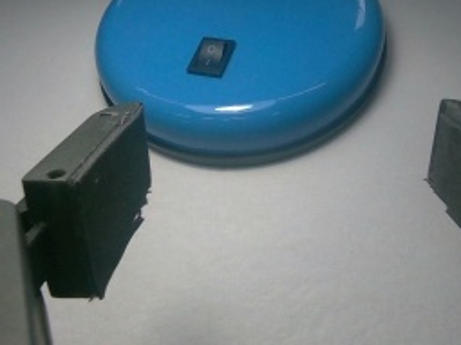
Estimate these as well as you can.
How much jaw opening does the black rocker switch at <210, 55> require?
1.4 cm
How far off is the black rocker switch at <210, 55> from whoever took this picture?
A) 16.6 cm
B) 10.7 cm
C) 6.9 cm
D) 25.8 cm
A) 16.6 cm
